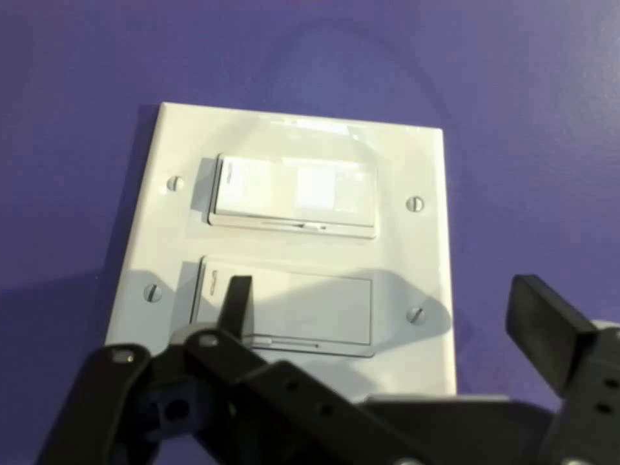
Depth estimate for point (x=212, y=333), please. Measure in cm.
11.5 cm
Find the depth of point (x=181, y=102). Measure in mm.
212 mm
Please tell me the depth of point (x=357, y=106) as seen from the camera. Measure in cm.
21.9 cm
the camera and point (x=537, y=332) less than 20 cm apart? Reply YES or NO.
YES
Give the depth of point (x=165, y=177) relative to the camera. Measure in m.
0.191 m
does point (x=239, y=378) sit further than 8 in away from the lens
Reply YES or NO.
NO
